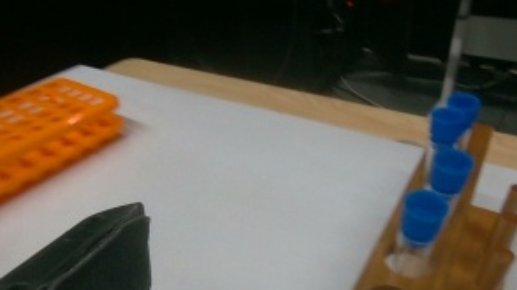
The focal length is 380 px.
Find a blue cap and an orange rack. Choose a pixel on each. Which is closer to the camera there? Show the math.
Blue cap: at (426, 206), depth ≈ 14.6 cm
Orange rack: at (9, 141), depth ≈ 36.3 cm
Comparison: 14.6 < 36.3
Answer: blue cap
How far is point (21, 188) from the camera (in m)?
0.376
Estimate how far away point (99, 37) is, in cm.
122.9
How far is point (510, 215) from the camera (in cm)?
20.8
